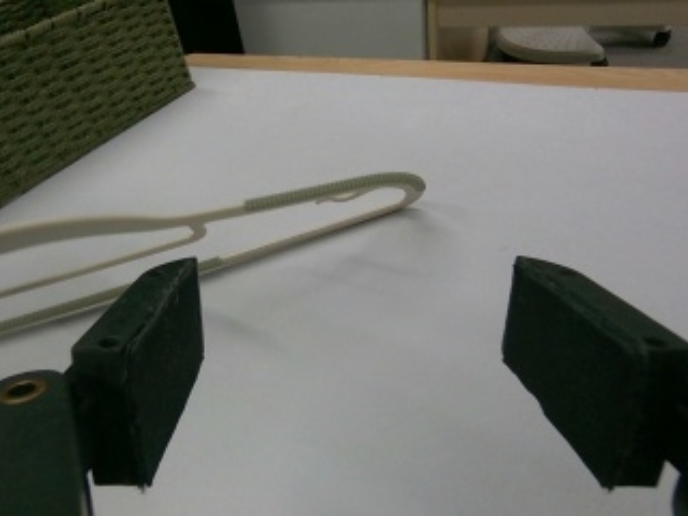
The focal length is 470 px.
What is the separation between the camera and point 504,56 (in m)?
1.853

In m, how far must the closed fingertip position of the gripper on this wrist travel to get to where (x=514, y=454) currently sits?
0.120

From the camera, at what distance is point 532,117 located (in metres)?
0.378

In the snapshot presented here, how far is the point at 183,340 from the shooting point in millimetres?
90

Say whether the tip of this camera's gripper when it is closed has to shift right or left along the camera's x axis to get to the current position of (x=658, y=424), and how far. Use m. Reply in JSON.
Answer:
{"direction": "right", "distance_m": 0.046}

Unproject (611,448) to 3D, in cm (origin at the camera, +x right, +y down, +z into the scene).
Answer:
(4.2, 3.0, 7.6)

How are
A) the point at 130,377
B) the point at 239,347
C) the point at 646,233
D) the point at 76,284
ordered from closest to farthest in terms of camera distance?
1. the point at 130,377
2. the point at 239,347
3. the point at 646,233
4. the point at 76,284

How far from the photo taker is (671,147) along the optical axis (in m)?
0.321

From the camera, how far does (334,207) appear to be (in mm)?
327

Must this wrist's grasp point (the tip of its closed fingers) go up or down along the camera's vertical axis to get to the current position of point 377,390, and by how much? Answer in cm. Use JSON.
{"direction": "down", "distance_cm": 5.4}

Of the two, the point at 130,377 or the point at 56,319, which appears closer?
the point at 130,377

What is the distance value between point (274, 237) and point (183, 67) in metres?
0.335

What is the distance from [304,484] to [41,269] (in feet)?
0.844

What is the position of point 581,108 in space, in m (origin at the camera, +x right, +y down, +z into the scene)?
(0.184, -0.117, 0.375)

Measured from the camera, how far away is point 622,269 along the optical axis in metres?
0.248

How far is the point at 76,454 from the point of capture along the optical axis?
2.10 inches

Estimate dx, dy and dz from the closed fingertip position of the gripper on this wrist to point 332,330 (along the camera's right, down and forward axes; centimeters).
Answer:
(-0.8, 3.1, 13.2)

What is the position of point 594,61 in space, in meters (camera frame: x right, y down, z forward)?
(0.855, -0.675, 1.652)

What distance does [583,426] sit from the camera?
0.082 m

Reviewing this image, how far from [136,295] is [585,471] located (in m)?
0.174

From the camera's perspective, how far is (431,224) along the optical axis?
298 mm

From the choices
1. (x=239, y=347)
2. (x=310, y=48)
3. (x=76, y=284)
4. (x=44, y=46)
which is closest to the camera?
(x=239, y=347)

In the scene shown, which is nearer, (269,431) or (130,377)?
(130,377)

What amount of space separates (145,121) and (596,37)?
185.2 cm

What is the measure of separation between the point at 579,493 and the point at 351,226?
18.8 centimetres

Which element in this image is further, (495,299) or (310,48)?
(310,48)

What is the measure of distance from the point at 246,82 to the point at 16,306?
1.174 feet
